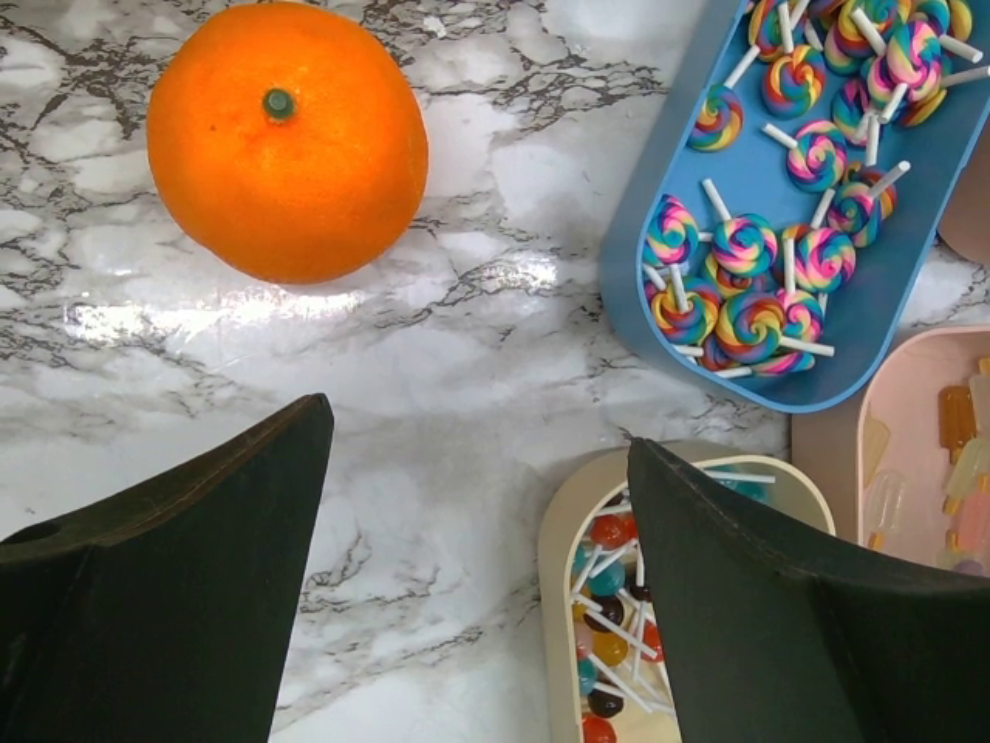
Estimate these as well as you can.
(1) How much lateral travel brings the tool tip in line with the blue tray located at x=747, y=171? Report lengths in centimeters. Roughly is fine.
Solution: 10cm to the right, approximately.
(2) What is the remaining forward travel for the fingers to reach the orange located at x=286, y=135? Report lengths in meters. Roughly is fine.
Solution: Approximately 0.06m.
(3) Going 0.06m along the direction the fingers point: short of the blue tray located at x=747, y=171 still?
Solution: yes
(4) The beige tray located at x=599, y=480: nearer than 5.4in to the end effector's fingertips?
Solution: yes
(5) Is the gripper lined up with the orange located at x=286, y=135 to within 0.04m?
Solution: no
